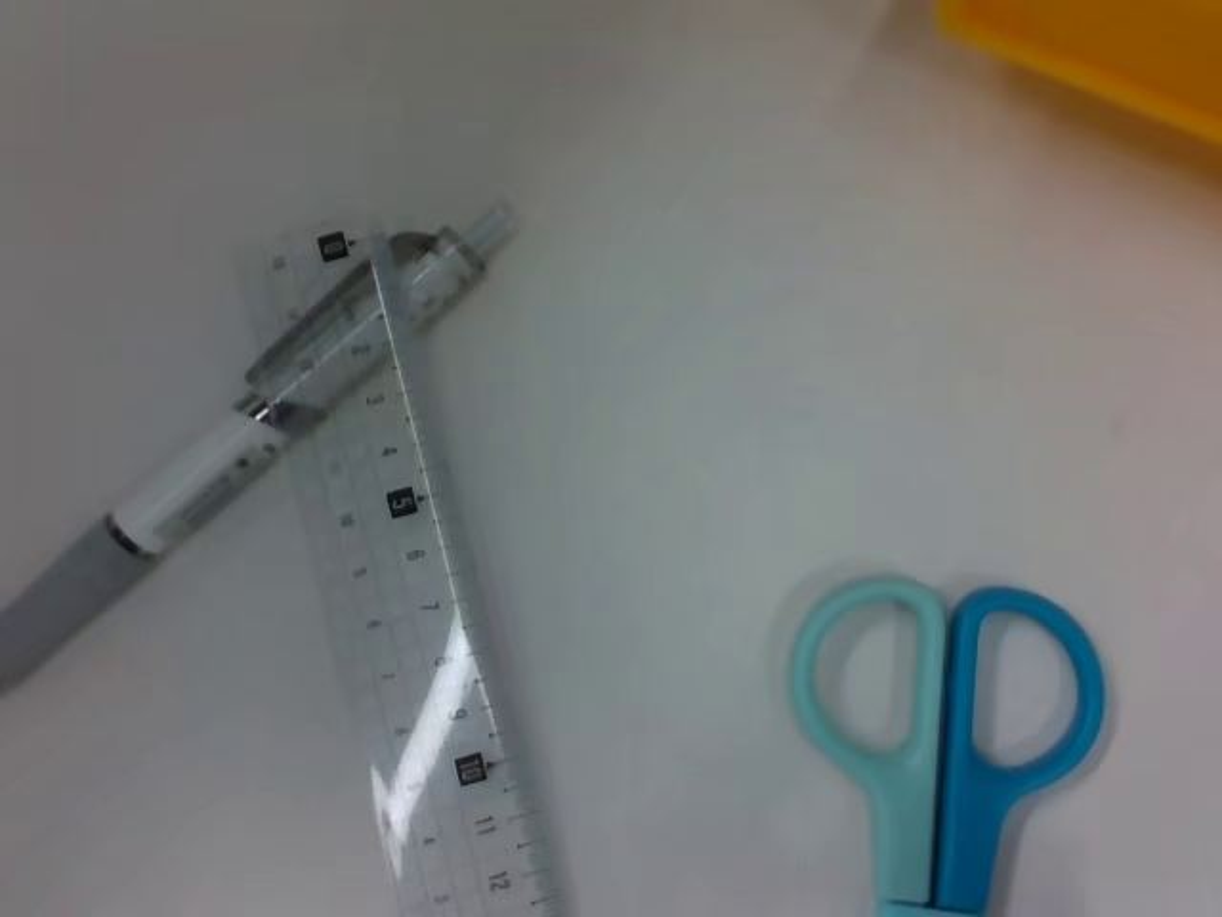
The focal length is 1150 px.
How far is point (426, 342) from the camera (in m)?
0.23
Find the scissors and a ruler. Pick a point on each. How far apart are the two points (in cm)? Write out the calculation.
Scissors: at (940, 797), depth ≈ 19.7 cm
Ruler: at (455, 801), depth ≈ 20.8 cm
Gap in the image plane ≈ 8.4 cm
Depth gap = 20.8 - 19.7 = 1.1 cm
Straight-line distance = √(gap in the image plane² + depth gap²) = √(8.4² + 1.1²) = 8.5 cm
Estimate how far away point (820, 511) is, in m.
0.21
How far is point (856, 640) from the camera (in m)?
0.21
